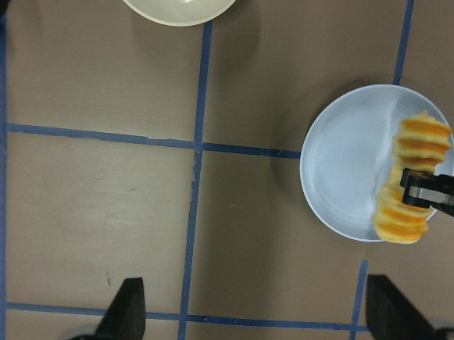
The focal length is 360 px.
How far to go forward till I'm level with the bread at <421, 144>? Report lengths in cm. Roughly is fine. Write numbers in words.
Answer: Twenty-two centimetres.
L/R offset to the bread at <421, 144> from the tips? Report lengths in cm. Roughly is fine. Write numbers in words.
Answer: Right by nineteen centimetres.
Seen from my wrist camera, is the bread at <421, 144> above or below my line, and how far? Report lengths in cm. Roughly is fine. Write numbers in words.
Answer: Up by four centimetres.
